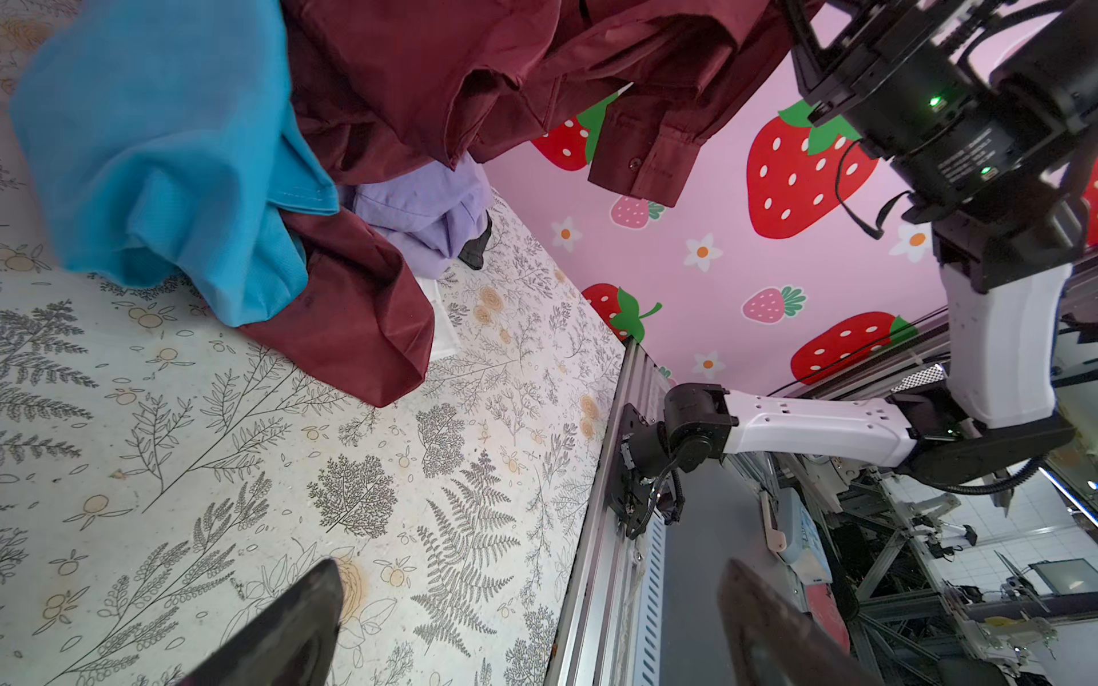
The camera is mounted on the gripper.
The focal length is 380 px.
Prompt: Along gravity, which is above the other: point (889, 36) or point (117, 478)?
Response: point (889, 36)

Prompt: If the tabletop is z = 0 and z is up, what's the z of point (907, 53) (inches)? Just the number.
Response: 15.7

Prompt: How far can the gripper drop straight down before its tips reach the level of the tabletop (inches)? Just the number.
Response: 8.3

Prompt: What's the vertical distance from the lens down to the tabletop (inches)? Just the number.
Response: 11.4

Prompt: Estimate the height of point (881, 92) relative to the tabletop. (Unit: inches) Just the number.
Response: 15.1

